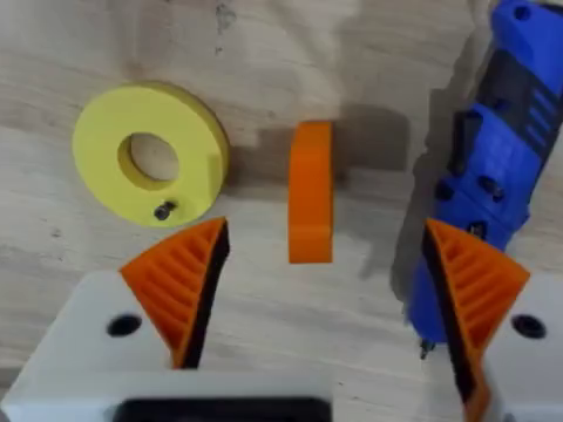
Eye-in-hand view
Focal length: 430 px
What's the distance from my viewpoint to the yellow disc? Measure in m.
0.273 metres.
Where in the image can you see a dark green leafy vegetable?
There isn't a dark green leafy vegetable in this view.
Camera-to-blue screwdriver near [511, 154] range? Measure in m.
0.210 metres.
